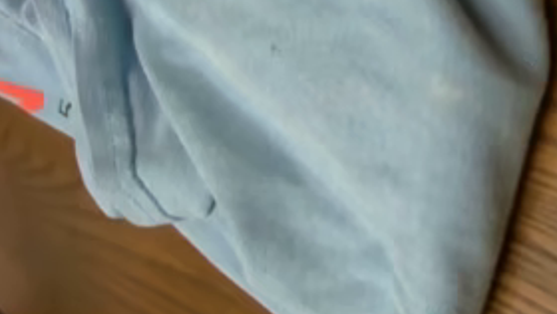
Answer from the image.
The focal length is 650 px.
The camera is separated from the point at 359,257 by 19.0 centimetres.
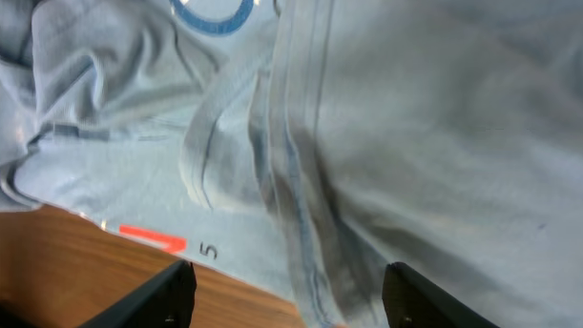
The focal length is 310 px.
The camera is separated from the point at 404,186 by 15.2 centimetres.
